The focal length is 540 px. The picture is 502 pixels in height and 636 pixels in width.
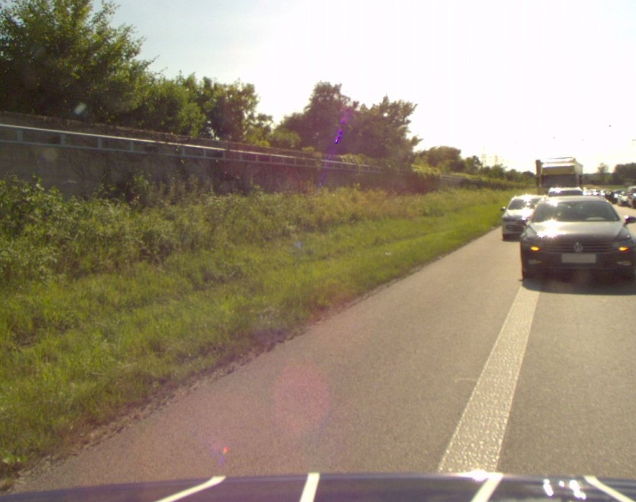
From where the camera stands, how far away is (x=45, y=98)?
1023 cm

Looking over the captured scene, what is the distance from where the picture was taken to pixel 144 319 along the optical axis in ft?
24.6

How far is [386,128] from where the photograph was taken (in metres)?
27.5

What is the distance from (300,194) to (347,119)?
9.89 m

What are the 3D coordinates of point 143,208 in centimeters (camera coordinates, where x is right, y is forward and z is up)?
(-356, 1085, 89)

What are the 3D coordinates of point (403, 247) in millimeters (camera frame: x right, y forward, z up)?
(2573, 16479, 138)

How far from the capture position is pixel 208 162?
44.2 feet

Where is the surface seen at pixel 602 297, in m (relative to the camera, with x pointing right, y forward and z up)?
(4.40, 8.49, -0.70)

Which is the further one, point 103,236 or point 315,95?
point 315,95

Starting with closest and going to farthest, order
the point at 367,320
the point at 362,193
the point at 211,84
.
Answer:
1. the point at 367,320
2. the point at 211,84
3. the point at 362,193

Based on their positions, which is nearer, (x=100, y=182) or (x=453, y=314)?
(x=453, y=314)

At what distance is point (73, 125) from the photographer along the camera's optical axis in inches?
432

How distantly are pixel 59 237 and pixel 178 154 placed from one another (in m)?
4.45

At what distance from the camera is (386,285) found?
32.8 feet

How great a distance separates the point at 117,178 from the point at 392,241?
32.6 ft

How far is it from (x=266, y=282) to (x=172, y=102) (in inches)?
234

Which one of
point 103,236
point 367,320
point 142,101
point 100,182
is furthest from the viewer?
point 142,101

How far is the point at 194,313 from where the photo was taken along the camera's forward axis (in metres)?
8.11

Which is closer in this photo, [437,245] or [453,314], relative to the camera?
[453,314]

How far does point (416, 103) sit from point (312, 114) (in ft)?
28.5

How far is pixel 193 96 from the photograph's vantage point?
1597 cm

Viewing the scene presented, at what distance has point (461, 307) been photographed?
26.5ft

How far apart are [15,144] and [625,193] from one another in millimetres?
54022
